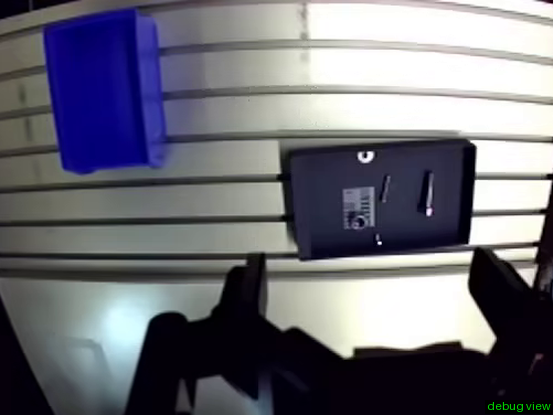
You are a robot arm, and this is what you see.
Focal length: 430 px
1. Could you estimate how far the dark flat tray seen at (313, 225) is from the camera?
The depth is 19.5 inches.
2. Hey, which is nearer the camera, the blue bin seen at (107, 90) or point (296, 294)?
The blue bin seen at (107, 90) sits closer.
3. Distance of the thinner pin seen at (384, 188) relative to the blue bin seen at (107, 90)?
Around 13.2 inches, point to point.
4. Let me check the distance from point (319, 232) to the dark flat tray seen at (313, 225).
Roughly 0.4 inches.
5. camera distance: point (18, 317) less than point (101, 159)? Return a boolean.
False
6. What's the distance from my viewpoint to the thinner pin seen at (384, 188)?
I'd say 18.6 inches.
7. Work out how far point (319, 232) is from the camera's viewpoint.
Estimated at 19.6 inches.
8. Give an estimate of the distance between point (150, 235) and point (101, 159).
Best guess: 4.7 inches.
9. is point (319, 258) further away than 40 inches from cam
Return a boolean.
False
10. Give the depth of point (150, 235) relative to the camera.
Depth: 20.1 inches.
